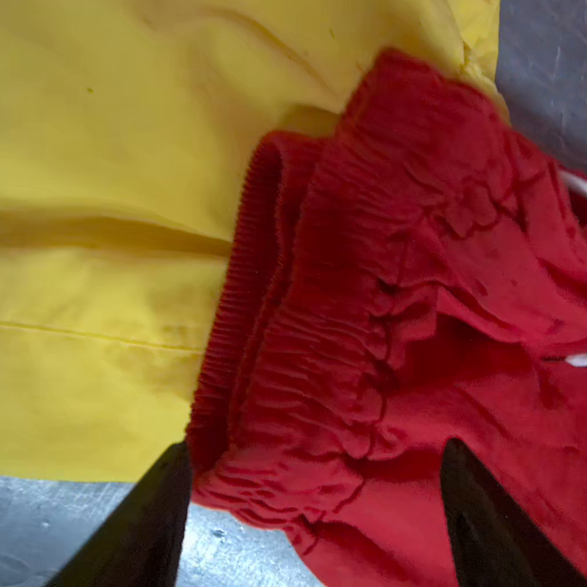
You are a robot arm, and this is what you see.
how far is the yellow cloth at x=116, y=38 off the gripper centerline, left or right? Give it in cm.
7.5 centimetres to the left
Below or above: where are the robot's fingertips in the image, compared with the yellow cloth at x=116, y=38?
below
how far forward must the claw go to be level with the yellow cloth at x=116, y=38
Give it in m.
around 0.105 metres
